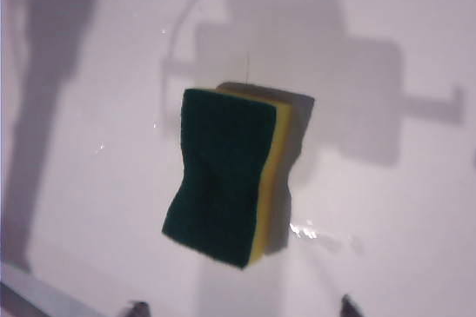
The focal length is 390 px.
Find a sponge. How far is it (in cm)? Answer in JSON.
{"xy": [235, 133], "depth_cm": 22.5}
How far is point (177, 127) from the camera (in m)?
0.29
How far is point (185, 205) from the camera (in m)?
0.24
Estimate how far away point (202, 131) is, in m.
0.23
